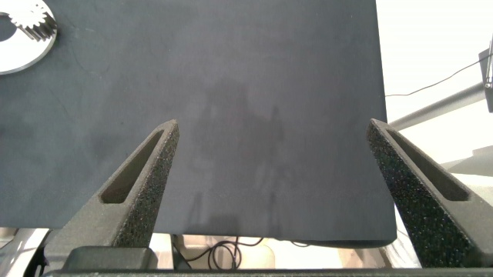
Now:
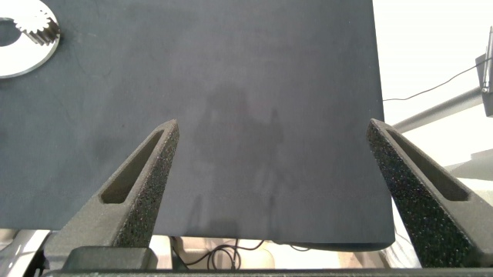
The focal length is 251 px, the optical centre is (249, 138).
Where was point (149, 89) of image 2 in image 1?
[148, 86]
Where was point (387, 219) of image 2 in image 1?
[388, 217]
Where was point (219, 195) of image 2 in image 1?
[220, 192]
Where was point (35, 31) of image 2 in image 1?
[31, 27]
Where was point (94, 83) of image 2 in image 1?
[92, 79]
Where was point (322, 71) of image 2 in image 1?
[323, 67]
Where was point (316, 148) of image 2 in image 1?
[317, 145]
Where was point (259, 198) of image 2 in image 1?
[259, 195]
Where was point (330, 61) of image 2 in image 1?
[331, 57]
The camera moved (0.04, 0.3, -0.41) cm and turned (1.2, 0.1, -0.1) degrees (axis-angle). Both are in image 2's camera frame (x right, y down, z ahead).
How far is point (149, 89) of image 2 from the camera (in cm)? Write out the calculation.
Same point in image 1: (148, 86)
Lens distortion: small
With the camera's turn undone = (148, 86) rotated by (-1.2, -0.1, 0.1) degrees = (148, 91)
Parallax in y = 91 - 89 = 2 px, too small to triangulate
Depth ≈ 36.9 cm
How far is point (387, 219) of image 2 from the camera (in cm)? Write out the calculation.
Same point in image 1: (388, 217)
Lens distortion: small
With the camera's turn undone = (388, 217) rotated by (-1.2, -0.1, 0.1) degrees = (388, 223)
Parallax in y = 223 - 219 = 4 px, too small to triangulate
Depth ≈ 36.8 cm
